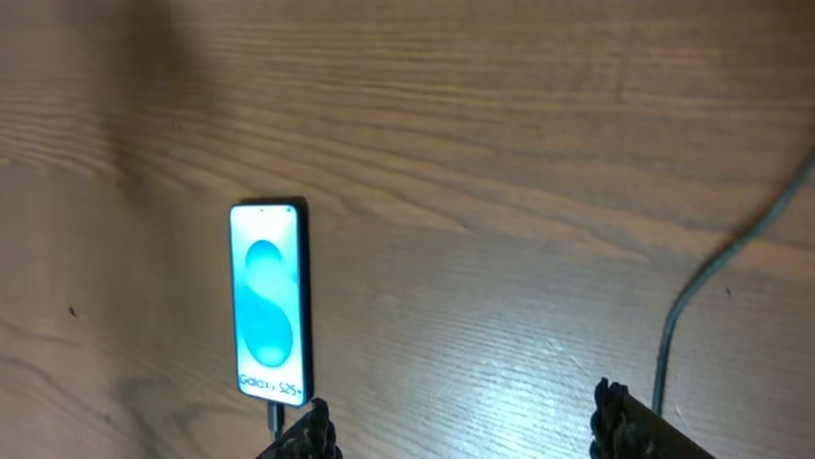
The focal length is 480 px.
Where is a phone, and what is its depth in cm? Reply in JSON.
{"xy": [268, 221], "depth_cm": 36.5}
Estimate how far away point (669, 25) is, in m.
0.249
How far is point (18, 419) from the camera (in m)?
0.573
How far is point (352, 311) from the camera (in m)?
0.350
